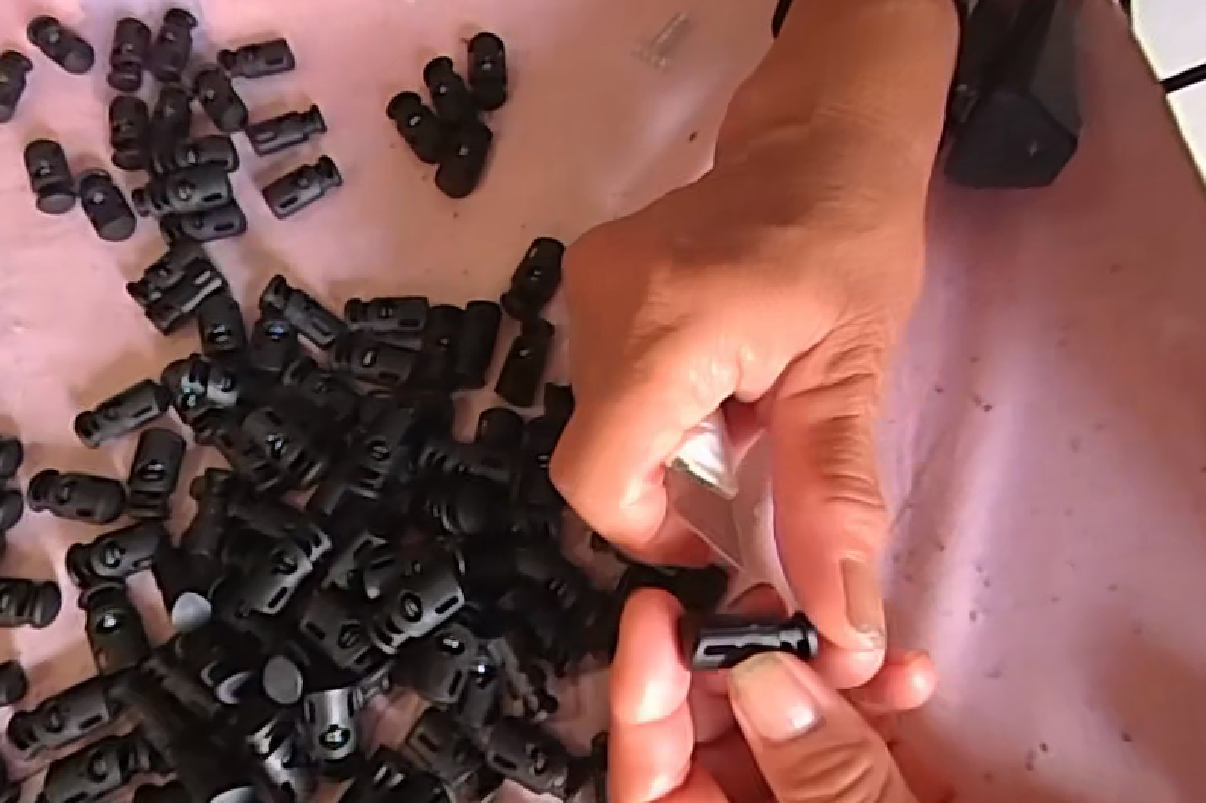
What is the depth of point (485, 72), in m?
0.315
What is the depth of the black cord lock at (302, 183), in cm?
30.7
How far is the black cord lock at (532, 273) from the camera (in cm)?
28.5
